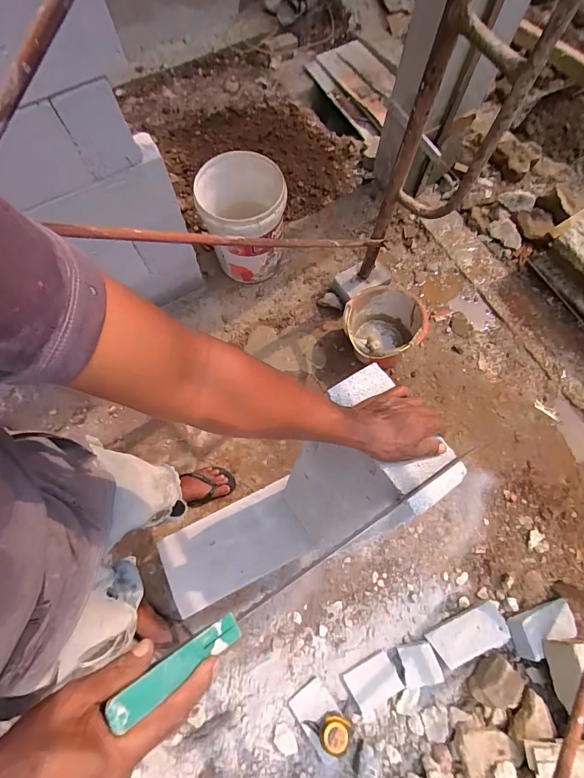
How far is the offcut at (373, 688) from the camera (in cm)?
105.1
